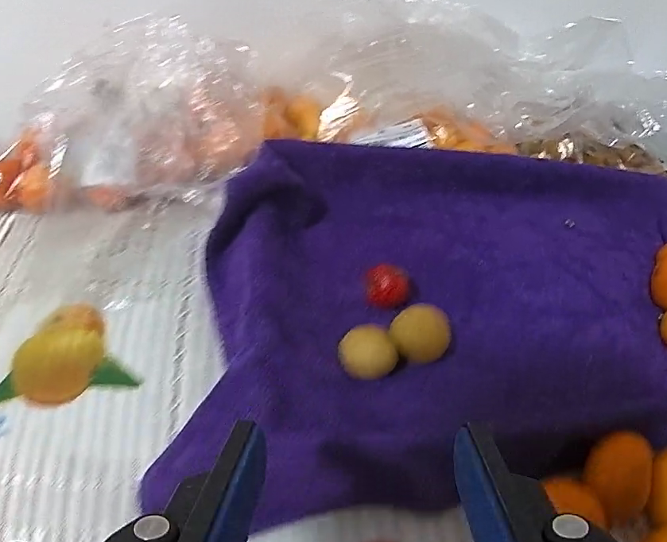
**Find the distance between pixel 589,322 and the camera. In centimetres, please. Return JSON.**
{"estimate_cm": 25.4}

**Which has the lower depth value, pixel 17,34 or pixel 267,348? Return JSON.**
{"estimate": "pixel 267,348"}

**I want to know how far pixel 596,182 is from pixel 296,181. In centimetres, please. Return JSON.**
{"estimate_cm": 23.0}

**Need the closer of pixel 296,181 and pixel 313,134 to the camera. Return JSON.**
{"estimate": "pixel 296,181"}

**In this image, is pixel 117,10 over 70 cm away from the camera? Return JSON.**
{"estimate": false}

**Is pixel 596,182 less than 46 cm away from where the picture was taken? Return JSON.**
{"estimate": true}

